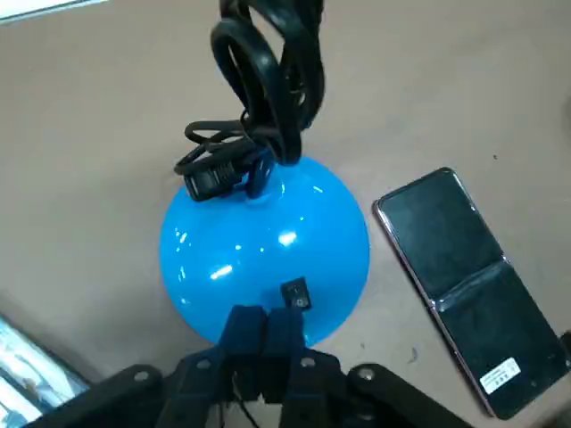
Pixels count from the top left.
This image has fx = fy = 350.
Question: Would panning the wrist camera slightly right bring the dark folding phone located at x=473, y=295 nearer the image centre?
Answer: yes

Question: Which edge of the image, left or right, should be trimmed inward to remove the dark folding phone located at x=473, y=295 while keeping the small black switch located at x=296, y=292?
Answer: right

